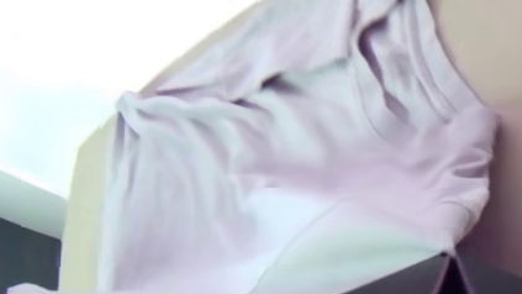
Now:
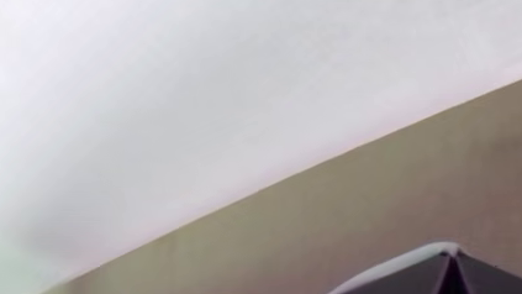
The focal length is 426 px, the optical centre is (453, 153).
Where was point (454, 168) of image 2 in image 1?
out of view
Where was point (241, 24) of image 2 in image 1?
out of view
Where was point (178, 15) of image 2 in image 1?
out of view
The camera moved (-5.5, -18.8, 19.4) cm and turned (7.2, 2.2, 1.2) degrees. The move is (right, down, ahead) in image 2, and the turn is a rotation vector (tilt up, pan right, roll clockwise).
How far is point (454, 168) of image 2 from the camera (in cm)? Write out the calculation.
Match in image 1: out of view, so can't triangulate
Depth ≈ 22.9 cm
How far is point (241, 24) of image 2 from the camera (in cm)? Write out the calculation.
Match in image 1: out of view, so can't triangulate
Depth ≈ 20.6 cm
